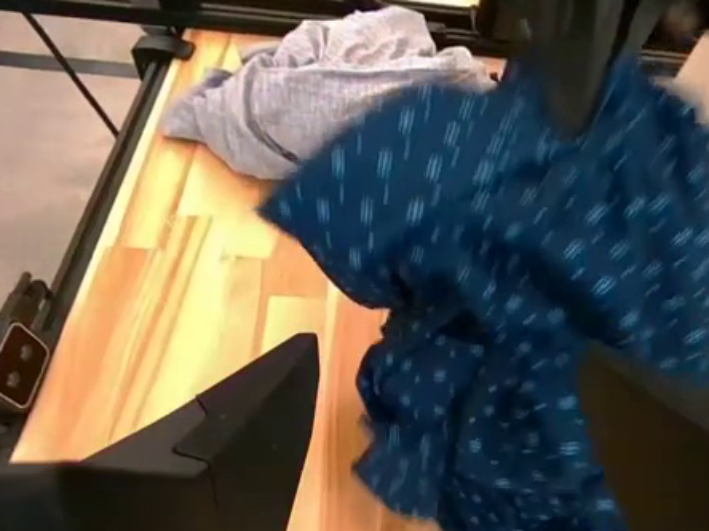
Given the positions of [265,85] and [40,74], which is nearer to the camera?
[265,85]

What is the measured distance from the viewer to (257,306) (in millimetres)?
401

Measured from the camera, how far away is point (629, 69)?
0.606 feet

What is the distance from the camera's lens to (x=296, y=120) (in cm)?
41.8

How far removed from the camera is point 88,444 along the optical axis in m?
0.34

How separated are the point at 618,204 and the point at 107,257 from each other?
0.37 m

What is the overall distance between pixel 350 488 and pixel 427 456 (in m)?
0.11

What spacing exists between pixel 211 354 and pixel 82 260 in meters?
0.14

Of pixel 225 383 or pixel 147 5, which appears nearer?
pixel 225 383

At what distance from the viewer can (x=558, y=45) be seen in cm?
18.3

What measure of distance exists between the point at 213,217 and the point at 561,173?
33.1cm

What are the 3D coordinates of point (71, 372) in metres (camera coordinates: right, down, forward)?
(-0.191, 0.073, 0.367)

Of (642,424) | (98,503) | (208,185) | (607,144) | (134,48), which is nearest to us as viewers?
(98,503)

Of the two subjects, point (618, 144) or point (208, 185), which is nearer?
point (618, 144)

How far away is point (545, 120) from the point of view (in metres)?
0.18

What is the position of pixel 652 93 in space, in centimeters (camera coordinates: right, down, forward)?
(11.6, -6.7, 19.1)

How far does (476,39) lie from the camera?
0.60 m

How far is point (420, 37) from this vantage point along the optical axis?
482mm

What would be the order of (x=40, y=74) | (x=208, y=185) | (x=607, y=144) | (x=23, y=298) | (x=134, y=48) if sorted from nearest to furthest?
1. (x=607, y=144)
2. (x=23, y=298)
3. (x=208, y=185)
4. (x=134, y=48)
5. (x=40, y=74)

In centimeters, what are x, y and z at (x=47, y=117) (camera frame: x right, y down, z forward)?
(-88.6, -43.0, 158.3)

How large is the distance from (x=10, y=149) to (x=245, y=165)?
4.487 feet

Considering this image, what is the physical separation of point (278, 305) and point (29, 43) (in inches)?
73.03

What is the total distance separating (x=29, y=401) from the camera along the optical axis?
0.34m
